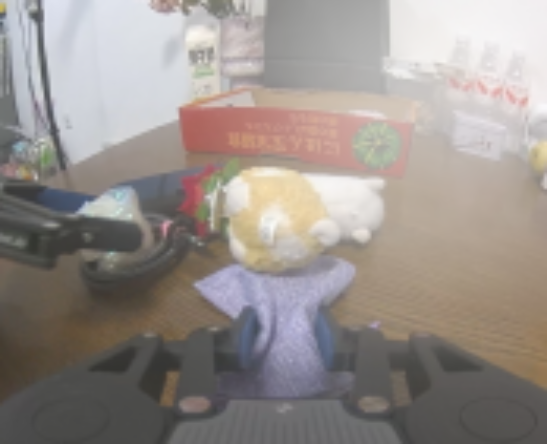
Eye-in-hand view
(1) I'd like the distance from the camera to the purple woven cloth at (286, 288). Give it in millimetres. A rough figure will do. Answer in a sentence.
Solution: It's roughly 144 mm from the lens.
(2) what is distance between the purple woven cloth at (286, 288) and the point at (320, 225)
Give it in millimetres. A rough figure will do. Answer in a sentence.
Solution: The distance is about 35 mm.
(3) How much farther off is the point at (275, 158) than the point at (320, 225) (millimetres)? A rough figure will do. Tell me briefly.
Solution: By about 258 mm.
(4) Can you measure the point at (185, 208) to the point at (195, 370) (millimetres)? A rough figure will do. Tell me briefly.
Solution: 183 mm
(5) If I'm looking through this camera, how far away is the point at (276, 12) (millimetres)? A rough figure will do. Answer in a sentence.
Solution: Its depth is about 537 mm.
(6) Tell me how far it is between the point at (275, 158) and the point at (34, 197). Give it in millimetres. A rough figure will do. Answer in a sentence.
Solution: The distance is about 300 mm.
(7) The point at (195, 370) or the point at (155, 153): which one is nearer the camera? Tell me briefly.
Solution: Looks like the point at (195, 370).
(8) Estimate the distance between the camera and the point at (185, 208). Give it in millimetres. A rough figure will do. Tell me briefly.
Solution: Somewhere near 238 mm.
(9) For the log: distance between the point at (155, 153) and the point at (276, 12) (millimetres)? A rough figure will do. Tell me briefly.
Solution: Around 389 mm, point to point.
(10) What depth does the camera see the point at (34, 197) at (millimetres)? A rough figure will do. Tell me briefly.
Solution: Roughly 193 mm.
